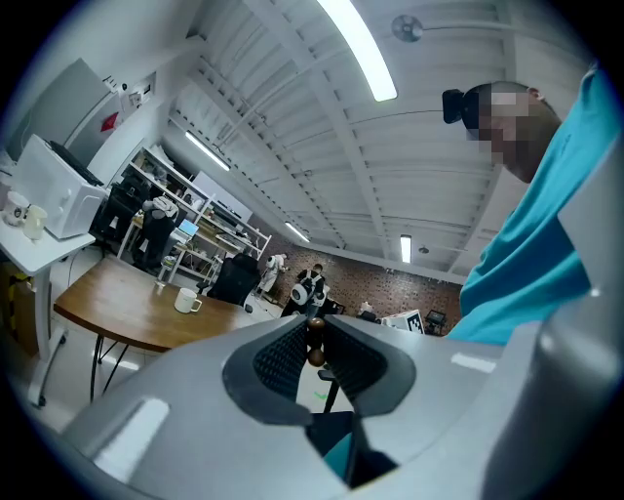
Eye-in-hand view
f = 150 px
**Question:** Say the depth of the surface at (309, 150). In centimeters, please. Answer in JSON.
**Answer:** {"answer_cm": 261}

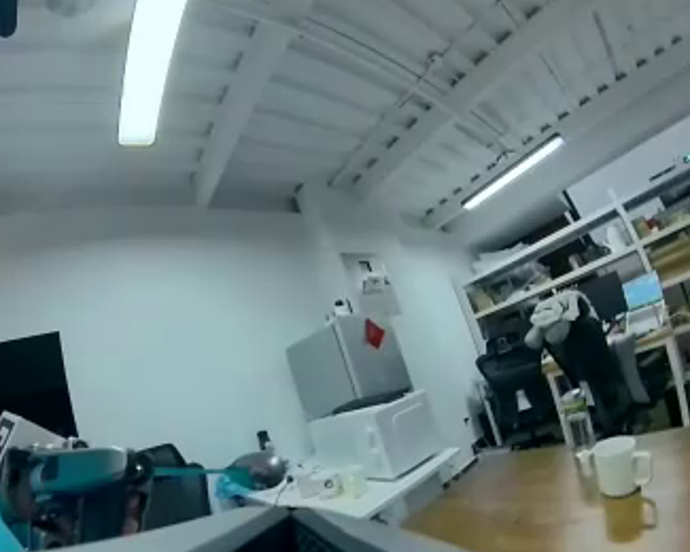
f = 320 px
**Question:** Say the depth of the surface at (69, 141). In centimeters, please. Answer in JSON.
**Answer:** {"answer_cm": 201}

